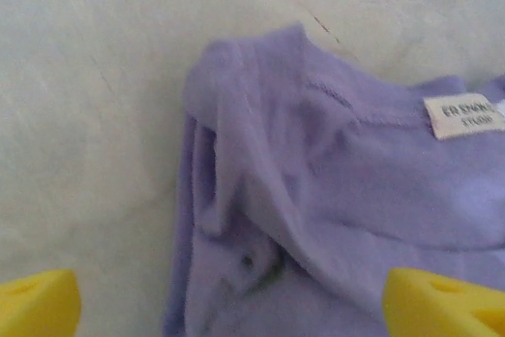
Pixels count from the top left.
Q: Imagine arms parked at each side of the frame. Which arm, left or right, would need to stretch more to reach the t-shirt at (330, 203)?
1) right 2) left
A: 2
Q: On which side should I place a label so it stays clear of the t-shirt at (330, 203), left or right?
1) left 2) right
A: 1
